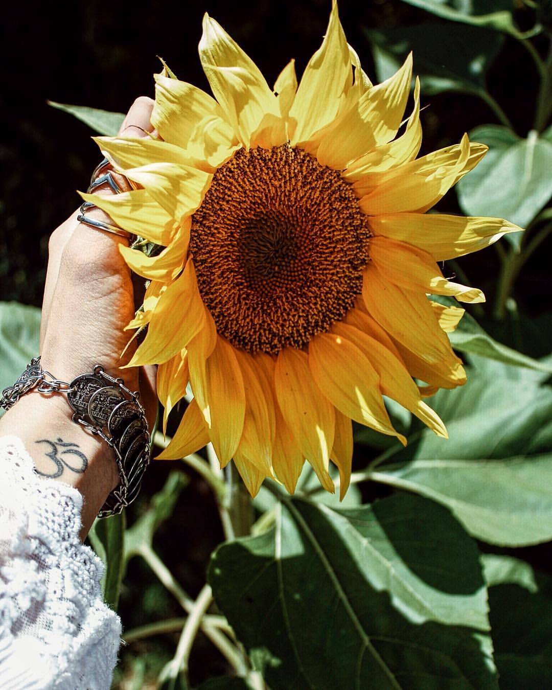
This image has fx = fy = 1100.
[request] Pick the nearer of pixel 56,354 and pixel 321,590.
[reply] Pixel 56,354 is nearer the lens.
[request] What's the distance to the brown flower center near 279,248 from the camera position in cm?
[reply] 60.7 cm.
[request] Need depth of the yellow petal near 441,231 from the camera. Use cm.
[reply] Somewhere near 56.3 cm.
[request] Measure pixel 233,444 to the yellow petal near 441,231, straight line. Use cm.
[reply] Straight line: 15.3 cm.
[request] depth from camera for pixel 233,444
Use cm.
[reply] Depth: 56.3 cm.
[request] how far between the brown flower center near 279,248 and pixel 56,354
Use cm.
[reply] About 13.4 cm.
[request] Guess how far pixel 15,562 is from the lens. Use cm.
[reply] It's 49.2 cm away.
